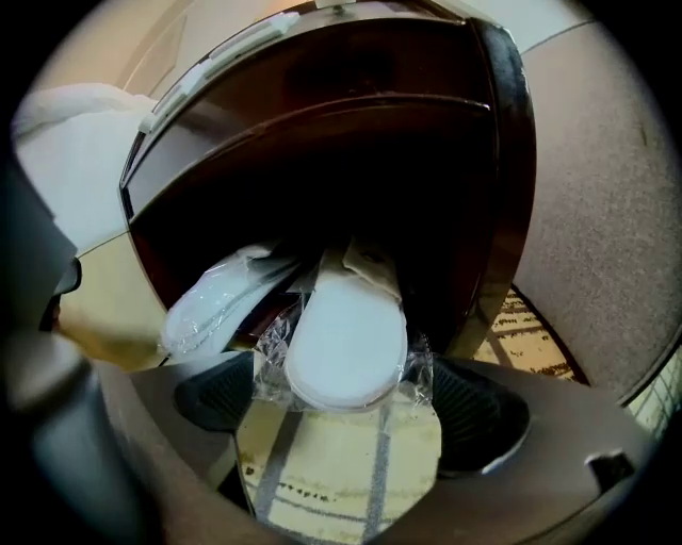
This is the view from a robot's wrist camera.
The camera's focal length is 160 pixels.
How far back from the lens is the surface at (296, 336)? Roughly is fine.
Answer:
Approx. 12 centimetres
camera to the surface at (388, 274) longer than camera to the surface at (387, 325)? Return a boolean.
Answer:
True
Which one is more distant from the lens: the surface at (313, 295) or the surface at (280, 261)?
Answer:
The surface at (280, 261)
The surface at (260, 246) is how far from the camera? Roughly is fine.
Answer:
Approx. 22 centimetres
